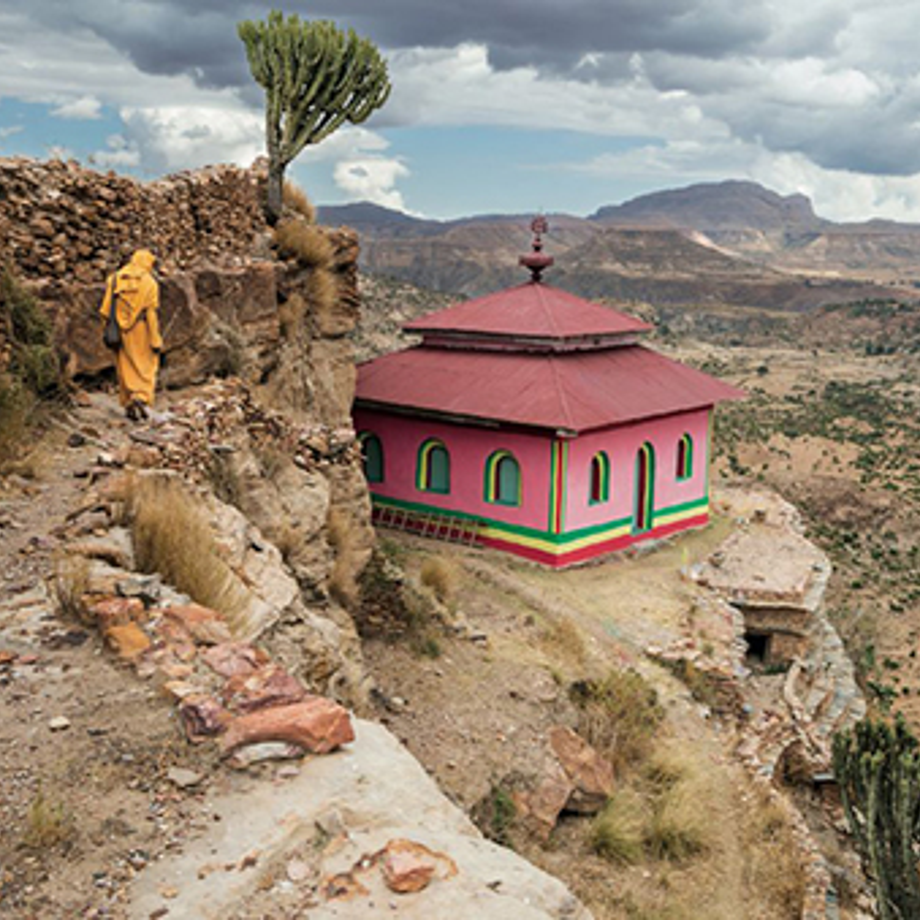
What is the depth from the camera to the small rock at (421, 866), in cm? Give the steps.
Edges: (378, 866), (456, 866)
Real size across the line of sight ≈ 35.4 cm
Size in pixels = 456 − 378 = 78 px
Focal length ≈ 990 px
Depth = focal length × real size / size in pixels = 990 × 35.4 / 78 = 449.3 cm
